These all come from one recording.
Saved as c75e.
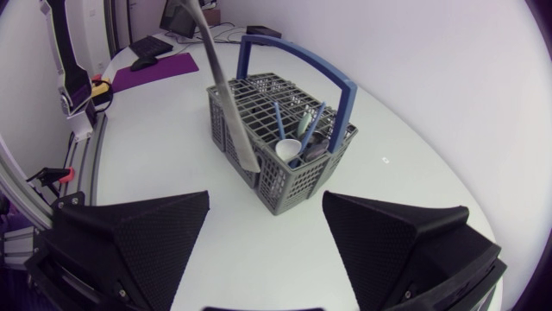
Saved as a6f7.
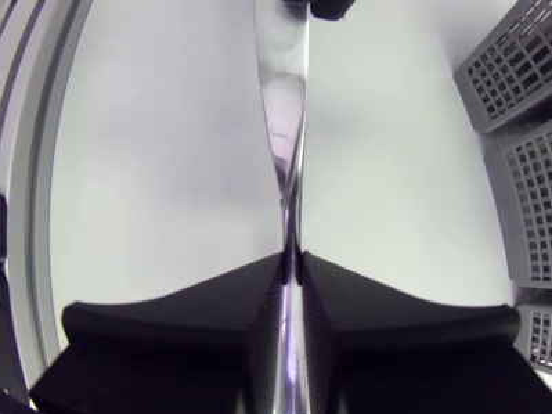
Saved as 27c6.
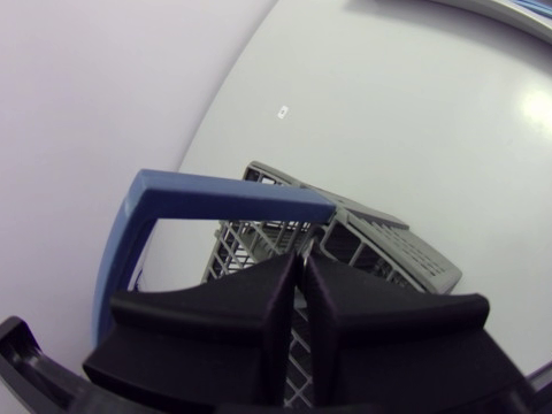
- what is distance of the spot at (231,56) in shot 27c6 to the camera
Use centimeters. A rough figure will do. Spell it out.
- fifty-two centimetres
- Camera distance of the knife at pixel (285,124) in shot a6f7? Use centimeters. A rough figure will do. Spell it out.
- eleven centimetres
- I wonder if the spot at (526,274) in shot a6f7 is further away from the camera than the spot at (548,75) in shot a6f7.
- yes
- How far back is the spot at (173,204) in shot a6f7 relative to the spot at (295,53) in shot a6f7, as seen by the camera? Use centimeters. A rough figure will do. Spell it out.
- six centimetres
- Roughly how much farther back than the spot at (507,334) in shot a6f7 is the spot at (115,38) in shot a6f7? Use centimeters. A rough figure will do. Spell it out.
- fourteen centimetres
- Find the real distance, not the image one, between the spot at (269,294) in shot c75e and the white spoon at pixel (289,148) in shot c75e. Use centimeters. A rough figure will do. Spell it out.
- nineteen centimetres
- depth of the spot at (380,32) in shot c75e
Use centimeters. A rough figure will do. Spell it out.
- fifty-four centimetres
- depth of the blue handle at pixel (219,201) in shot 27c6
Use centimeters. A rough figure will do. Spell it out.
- nine centimetres
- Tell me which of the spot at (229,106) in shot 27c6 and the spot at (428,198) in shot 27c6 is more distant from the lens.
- the spot at (229,106) in shot 27c6
